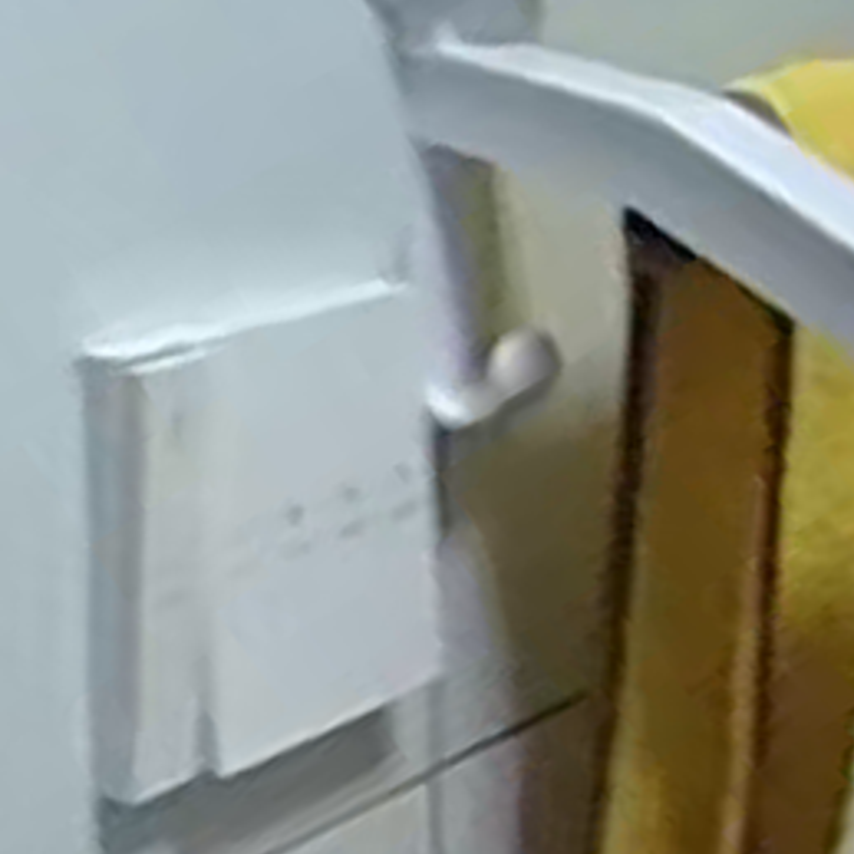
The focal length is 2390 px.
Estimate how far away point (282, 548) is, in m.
0.48
